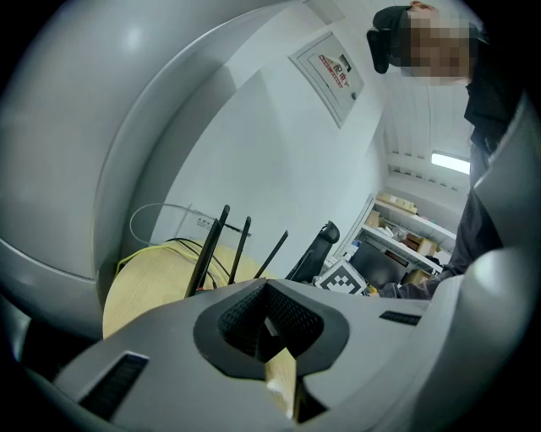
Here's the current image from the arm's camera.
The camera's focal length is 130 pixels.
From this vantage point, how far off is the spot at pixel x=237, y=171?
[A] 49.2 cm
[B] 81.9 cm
A
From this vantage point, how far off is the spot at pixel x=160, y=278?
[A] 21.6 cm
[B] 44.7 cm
A
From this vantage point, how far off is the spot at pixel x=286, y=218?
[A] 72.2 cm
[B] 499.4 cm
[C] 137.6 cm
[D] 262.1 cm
A
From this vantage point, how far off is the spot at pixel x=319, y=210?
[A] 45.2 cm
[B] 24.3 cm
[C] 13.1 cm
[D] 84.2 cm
D
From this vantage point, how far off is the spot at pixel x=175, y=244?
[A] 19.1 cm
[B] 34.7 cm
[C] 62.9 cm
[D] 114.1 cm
B
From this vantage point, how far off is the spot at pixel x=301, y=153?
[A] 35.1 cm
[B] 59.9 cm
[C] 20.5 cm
B
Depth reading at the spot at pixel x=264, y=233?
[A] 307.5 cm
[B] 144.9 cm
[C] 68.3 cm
C
